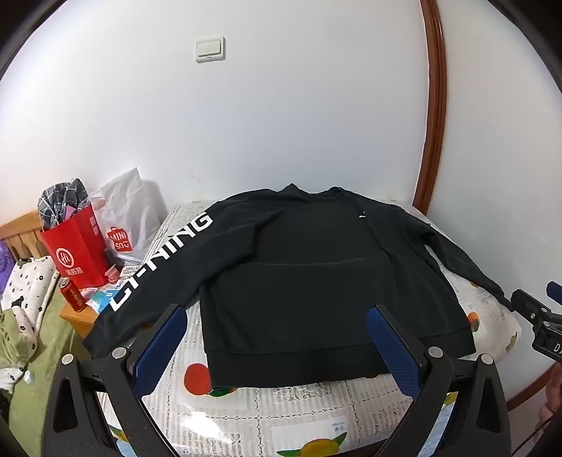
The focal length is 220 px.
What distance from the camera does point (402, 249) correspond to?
48.6 centimetres

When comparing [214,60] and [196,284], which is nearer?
[196,284]

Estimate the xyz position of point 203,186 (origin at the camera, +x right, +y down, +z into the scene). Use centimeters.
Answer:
(-25.8, -19.3, 69.9)

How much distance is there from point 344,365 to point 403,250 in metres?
0.345

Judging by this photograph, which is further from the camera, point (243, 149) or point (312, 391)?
point (243, 149)

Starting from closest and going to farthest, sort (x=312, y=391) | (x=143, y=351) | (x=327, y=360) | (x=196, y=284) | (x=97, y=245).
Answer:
(x=143, y=351)
(x=312, y=391)
(x=327, y=360)
(x=196, y=284)
(x=97, y=245)

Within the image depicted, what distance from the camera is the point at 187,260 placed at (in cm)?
45.2

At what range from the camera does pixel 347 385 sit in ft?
0.789

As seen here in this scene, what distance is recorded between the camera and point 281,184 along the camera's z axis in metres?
0.722

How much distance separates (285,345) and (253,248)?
243mm

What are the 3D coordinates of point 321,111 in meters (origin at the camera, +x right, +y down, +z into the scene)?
(0.140, -0.415, 0.590)

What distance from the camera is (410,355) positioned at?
0.200 ft

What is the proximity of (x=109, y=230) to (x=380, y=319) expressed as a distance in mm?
811

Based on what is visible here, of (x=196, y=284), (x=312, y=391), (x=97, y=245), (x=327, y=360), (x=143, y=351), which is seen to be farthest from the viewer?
(x=97, y=245)

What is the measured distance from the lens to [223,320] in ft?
1.069

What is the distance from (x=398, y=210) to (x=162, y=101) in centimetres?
84.7

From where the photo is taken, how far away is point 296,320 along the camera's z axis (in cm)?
32.9

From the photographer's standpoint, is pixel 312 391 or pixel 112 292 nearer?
pixel 312 391

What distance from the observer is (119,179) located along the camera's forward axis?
53.3 centimetres

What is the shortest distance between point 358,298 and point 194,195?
2.044 ft

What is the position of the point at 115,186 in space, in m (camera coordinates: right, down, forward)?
(-0.516, -0.178, 0.526)

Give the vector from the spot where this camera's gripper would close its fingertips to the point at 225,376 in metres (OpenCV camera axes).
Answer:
(-0.069, 0.144, 0.111)

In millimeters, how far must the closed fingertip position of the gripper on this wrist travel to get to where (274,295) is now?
243

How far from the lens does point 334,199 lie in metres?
0.704

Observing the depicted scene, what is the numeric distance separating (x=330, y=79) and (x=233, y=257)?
1.993 feet

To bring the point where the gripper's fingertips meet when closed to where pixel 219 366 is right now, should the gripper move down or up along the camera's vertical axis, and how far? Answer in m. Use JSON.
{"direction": "down", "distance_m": 0.134}

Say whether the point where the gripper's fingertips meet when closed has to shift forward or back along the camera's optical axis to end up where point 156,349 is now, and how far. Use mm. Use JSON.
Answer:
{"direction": "back", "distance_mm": 59}
